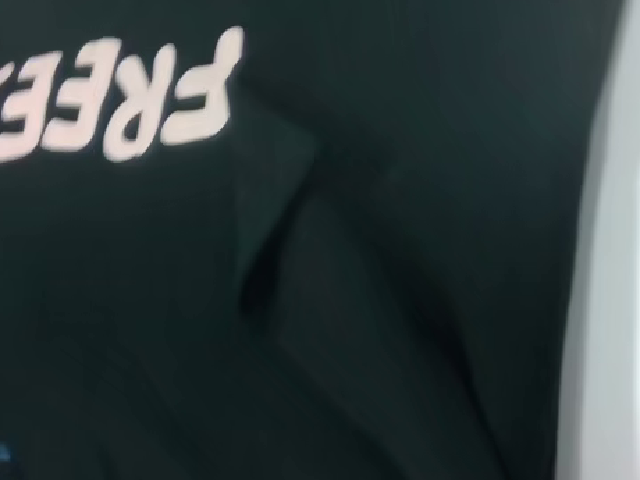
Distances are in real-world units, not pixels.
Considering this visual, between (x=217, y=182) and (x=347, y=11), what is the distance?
0.277 ft

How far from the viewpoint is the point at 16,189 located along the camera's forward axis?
0.409 meters

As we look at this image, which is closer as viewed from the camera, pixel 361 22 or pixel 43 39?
pixel 361 22

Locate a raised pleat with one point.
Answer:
(274, 216)

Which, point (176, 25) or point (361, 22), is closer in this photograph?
point (361, 22)

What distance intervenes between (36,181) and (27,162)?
16 mm

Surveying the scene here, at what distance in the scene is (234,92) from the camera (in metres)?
0.348

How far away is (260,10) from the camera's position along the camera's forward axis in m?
0.357

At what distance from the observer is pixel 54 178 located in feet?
1.291

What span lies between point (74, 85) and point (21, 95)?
4.1cm

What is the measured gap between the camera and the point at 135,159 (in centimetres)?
36.7

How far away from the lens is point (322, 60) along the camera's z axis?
1.075 ft

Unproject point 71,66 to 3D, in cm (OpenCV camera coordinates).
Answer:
(-12.3, -8.7, 42.1)

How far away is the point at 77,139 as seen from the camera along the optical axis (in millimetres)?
395

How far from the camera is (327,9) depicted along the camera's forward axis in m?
0.335

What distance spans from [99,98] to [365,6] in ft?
0.470

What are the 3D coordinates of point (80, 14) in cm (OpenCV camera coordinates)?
(-12.3, -11.5, 43.3)
